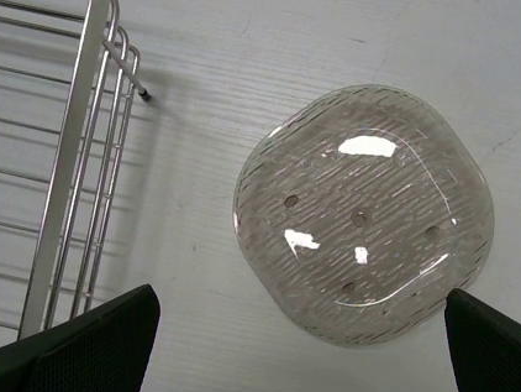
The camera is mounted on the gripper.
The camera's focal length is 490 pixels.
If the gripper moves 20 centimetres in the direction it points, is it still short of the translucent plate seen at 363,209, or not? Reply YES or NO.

NO

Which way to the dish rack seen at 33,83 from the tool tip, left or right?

I'd say left.

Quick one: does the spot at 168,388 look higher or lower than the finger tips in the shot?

In the shot, the spot at 168,388 appears lower than the finger tips.

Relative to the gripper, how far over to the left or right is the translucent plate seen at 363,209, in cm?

Probably 3.2 centimetres to the right.

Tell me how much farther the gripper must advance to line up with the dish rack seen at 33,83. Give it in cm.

About 19.5 centimetres.

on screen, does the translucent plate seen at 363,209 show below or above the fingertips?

The translucent plate seen at 363,209 appears above the fingertips in the image.

